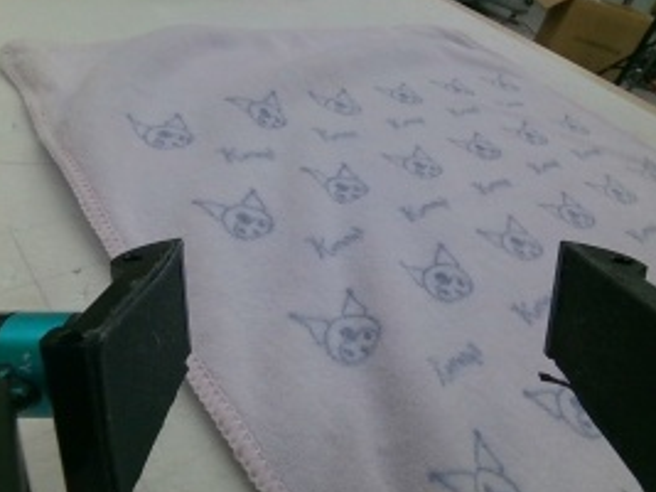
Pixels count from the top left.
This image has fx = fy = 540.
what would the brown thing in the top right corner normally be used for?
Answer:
it looks like a cardboard box, so it's for storing or shipping things.
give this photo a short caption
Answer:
gripper over a pale cloth with cartoon faces
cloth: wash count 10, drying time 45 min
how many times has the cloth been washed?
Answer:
10 times
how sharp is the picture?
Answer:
it's a bit soft and grainy, with the far background blurry.
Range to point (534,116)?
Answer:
362 mm.
